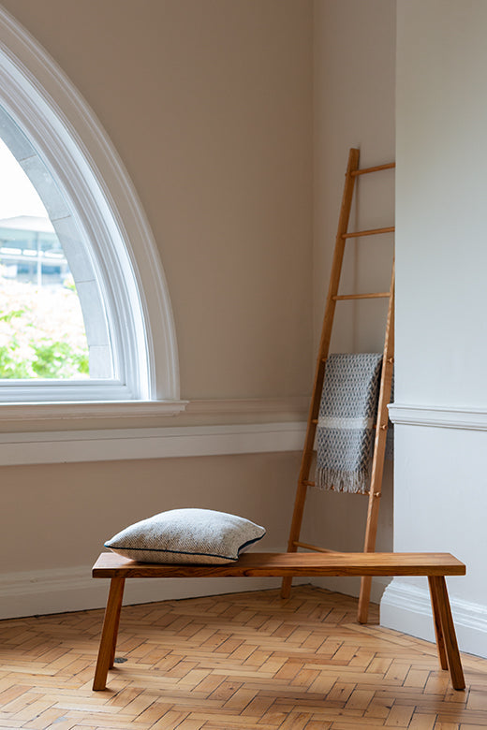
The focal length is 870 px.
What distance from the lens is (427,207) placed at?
365 centimetres

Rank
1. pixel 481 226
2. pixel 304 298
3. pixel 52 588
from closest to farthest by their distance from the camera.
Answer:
1. pixel 481 226
2. pixel 52 588
3. pixel 304 298

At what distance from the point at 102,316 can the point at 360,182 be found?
148cm

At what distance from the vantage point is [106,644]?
2.99 metres

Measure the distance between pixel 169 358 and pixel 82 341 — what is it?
1.43 feet

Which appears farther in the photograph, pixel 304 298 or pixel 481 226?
pixel 304 298

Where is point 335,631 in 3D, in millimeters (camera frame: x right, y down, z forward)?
(398, 1150, 3764)

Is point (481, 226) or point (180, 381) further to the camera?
point (180, 381)

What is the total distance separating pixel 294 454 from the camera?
186 inches

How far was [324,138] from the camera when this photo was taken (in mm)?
4719

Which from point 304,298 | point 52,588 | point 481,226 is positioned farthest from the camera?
point 304,298

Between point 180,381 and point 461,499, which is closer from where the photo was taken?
point 461,499

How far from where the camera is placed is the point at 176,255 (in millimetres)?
4344

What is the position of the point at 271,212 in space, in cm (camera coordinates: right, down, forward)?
(15, -81, 466)

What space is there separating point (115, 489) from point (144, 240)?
3.97 feet

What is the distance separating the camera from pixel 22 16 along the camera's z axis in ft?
12.9

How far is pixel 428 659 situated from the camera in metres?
3.36

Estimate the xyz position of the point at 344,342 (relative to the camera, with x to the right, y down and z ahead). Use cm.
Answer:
(53, -12, 458)

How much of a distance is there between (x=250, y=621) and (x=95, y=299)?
5.65ft

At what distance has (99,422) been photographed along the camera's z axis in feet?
13.5

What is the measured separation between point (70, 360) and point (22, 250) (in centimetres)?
58

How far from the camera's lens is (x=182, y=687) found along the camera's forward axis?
9.98ft

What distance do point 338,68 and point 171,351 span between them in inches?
69.0
